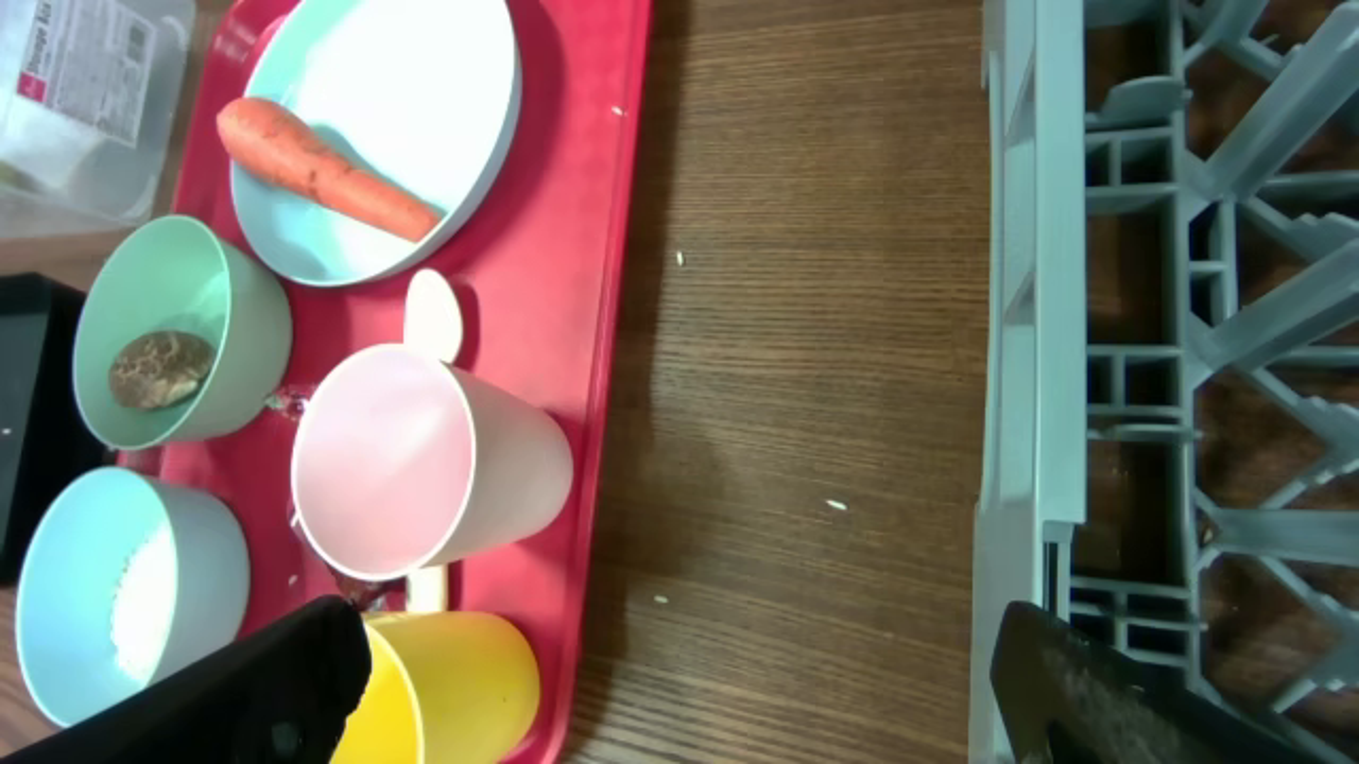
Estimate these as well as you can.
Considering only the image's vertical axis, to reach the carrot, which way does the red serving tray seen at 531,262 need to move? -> Up
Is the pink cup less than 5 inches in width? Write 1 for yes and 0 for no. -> 1
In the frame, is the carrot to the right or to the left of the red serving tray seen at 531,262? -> Left
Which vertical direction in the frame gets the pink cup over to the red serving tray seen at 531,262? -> Up
